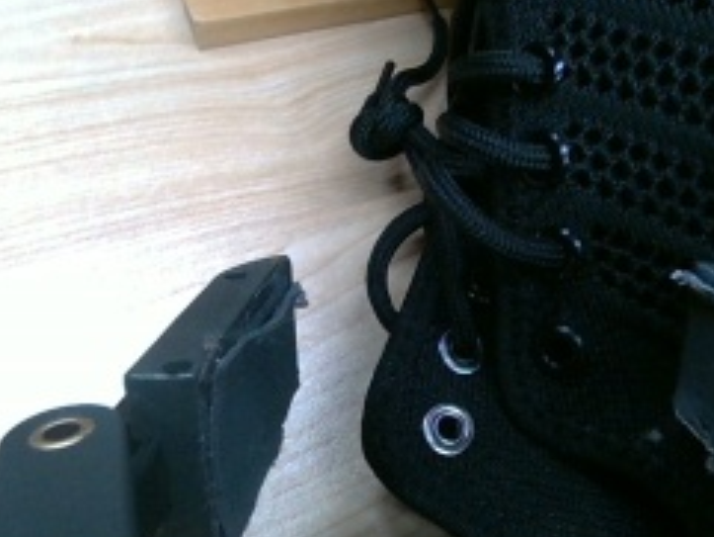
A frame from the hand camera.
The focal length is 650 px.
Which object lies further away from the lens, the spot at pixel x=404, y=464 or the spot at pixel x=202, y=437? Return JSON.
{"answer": "spot at pixel x=404, y=464"}
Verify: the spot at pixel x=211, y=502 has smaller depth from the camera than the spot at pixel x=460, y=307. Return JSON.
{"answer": true}
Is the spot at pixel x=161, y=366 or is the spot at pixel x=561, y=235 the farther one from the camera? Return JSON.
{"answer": "spot at pixel x=561, y=235"}
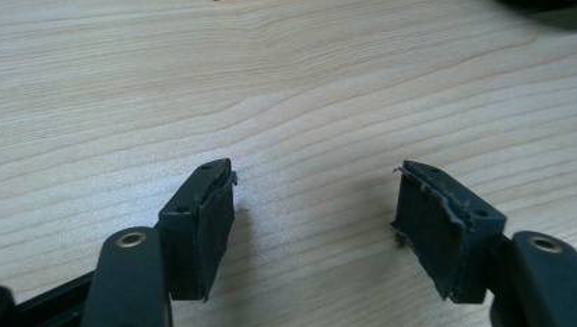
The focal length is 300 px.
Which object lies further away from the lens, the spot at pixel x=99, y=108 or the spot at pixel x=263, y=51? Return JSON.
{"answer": "spot at pixel x=263, y=51"}
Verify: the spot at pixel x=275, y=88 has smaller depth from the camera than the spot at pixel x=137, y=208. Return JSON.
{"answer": false}
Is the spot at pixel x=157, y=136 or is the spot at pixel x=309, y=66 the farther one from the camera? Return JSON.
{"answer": "spot at pixel x=309, y=66"}
